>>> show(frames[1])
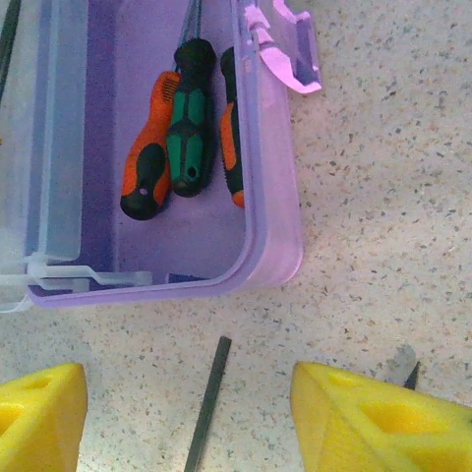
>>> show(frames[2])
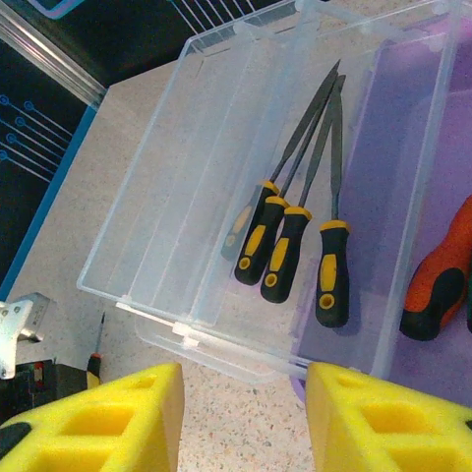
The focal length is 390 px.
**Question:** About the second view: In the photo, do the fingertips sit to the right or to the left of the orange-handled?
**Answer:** Left.

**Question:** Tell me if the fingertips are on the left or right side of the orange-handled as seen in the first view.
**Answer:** Right.

